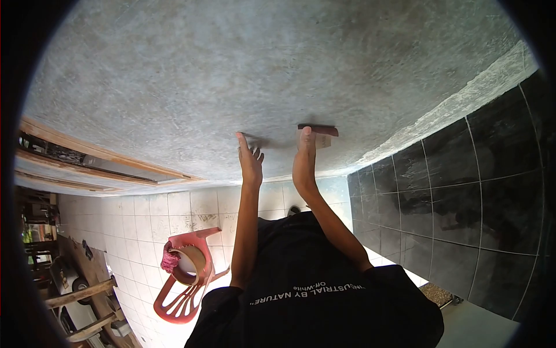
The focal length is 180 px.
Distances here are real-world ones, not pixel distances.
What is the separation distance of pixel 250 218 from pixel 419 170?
679 mm

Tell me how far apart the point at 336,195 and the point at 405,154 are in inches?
36.75

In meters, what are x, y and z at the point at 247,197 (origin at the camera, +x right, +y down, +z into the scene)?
(-0.094, 0.046, 0.406)

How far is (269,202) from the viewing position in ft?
5.115

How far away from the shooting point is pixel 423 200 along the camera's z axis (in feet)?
1.883

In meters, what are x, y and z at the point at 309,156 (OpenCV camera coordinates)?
(0.041, -0.041, 0.336)

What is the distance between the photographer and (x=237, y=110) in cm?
29.5

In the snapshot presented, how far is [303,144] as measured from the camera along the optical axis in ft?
1.049

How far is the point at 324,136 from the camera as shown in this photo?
48.1cm

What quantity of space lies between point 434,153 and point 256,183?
641 mm

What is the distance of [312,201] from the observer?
1.198 ft

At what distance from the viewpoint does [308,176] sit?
13.61 inches

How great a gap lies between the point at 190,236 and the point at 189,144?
0.973 meters

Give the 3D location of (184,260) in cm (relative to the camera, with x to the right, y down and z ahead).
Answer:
(-73.7, 58.7, 101.8)

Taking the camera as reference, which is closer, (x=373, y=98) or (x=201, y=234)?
(x=373, y=98)

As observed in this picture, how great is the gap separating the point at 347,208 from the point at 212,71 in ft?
5.148

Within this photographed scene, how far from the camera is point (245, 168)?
16.17 inches

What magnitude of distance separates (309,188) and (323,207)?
0.057m

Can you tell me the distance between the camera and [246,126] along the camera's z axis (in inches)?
14.54
